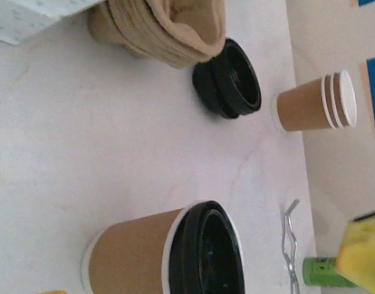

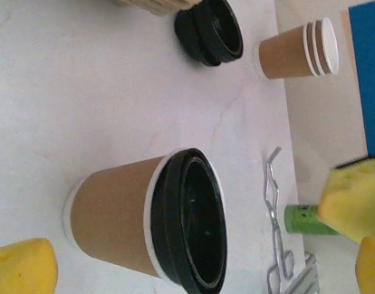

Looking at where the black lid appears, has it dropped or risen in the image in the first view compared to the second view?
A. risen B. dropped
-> B
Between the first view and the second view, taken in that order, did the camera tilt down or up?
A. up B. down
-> B
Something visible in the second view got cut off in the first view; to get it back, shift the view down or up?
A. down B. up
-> A
